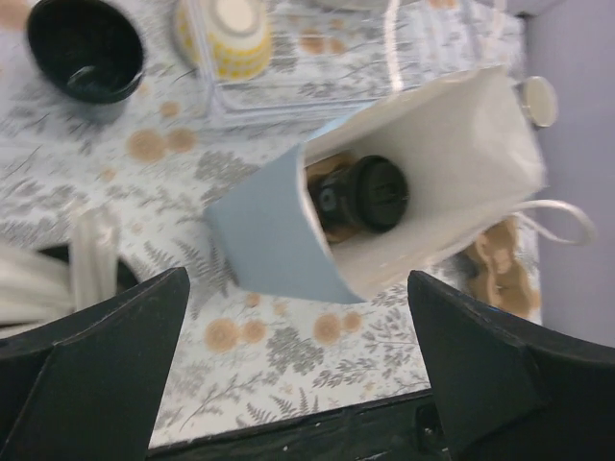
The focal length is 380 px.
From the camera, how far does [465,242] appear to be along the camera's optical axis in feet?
0.886

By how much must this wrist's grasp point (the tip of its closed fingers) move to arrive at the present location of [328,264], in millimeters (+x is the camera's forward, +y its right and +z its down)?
(81, 19, 1)

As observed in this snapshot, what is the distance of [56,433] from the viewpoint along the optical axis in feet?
0.235

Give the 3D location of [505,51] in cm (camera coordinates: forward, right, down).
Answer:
(75.2, 41.6, -36.9)

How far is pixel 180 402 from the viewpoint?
425 mm

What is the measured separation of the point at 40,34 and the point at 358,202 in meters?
0.327

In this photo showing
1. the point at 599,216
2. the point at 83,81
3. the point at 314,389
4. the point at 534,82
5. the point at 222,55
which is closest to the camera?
the point at 83,81

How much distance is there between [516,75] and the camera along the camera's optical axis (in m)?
0.761

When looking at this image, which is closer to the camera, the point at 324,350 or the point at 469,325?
the point at 469,325

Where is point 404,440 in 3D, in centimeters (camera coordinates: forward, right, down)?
(56.1, 15.6, 31.0)

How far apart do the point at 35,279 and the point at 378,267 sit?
0.239m

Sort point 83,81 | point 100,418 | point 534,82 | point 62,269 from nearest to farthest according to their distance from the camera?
point 100,418
point 62,269
point 83,81
point 534,82

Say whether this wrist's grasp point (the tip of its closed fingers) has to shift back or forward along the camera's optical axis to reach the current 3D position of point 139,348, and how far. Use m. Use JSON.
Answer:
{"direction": "back", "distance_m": 0.043}

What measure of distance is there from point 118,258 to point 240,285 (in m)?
0.204

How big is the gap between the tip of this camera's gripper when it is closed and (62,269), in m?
0.211

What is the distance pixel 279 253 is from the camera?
0.299 meters

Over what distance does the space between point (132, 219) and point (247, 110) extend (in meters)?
0.201

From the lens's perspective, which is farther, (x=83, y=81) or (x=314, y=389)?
(x=314, y=389)

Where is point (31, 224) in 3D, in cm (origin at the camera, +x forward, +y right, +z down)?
(37.7, -27.2, -1.0)

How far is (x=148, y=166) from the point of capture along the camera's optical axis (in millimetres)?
432

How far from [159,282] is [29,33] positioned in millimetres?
297

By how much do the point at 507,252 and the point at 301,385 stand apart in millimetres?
400

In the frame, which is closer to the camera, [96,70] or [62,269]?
[62,269]

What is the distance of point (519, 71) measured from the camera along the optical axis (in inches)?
30.20

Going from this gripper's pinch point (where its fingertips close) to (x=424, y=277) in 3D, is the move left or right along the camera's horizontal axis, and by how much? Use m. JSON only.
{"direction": "right", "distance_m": 0.046}

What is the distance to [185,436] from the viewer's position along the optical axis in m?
0.425

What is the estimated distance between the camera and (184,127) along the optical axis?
453mm
